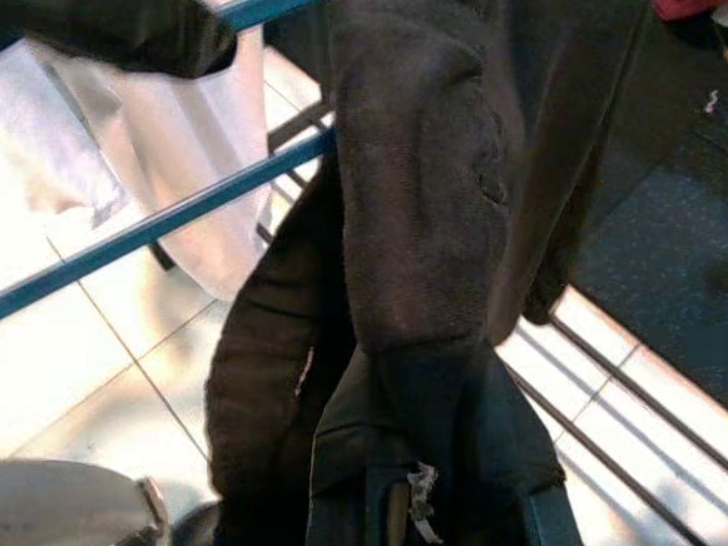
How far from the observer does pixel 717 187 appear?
3.015 ft

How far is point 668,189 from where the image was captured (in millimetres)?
923

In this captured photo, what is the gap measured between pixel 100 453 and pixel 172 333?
0.216 m

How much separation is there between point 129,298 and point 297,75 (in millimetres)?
602

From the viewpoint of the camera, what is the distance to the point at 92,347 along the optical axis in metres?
0.902

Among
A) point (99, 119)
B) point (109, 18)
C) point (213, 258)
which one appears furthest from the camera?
point (213, 258)

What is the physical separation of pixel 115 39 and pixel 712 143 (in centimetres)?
113.4

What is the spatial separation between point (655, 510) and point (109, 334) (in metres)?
0.915

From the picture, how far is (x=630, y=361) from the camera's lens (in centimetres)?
80.8

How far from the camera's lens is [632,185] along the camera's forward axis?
3.056 ft

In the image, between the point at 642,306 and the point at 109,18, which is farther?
the point at 642,306

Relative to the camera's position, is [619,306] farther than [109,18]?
Yes

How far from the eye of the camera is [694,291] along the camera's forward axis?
83.8 cm

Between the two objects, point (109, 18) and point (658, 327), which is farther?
point (658, 327)

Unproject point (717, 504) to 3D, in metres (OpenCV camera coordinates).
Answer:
(0.496, 0.324, 0.717)

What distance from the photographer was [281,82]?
114.1cm

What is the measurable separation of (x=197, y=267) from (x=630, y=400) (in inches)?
26.48

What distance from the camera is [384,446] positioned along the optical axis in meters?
0.068

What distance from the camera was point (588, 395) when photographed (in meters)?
0.795

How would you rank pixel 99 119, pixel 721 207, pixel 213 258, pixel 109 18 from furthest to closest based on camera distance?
pixel 721 207, pixel 213 258, pixel 99 119, pixel 109 18

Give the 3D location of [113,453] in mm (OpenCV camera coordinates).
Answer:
(-400, 289, 817)

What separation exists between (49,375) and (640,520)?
95.4cm

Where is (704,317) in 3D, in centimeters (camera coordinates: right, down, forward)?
(55.2, 7.2, 81.8)
